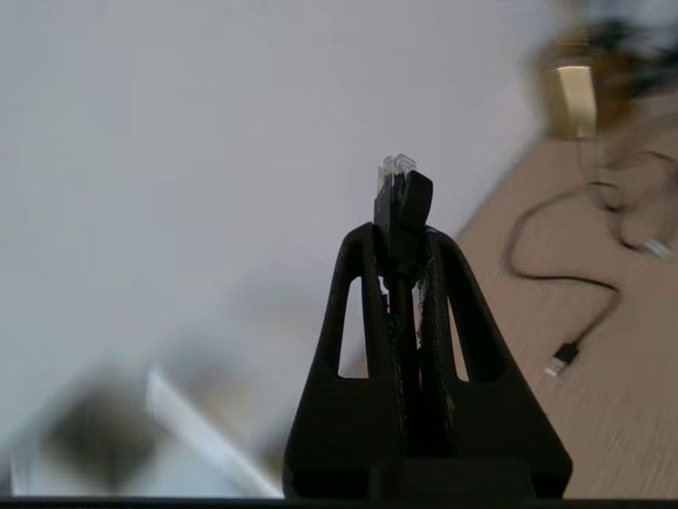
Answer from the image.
Operator: Which lies at a shorter distance from the camera: point (35, 143) or point (347, 152)?
Robot: point (35, 143)
Operator: Which lies at a shorter distance from the camera: point (417, 101) or point (126, 254)?
Robot: point (126, 254)
Operator: Estimate the camera's range to point (433, 92). Measure in millimetres. Number only.
Robot: 528
Operator: From the camera, how far is point (599, 188)? Measure in millimetres. Number only.
Robot: 486
Operator: Depth of point (422, 147) from the viewer? Measure in millimetres. Number only.
Robot: 520
Operator: Estimate, in the real 3D scene, the distance from point (599, 188) to point (347, 152). Measure in millimetres. Number only.
Robot: 276
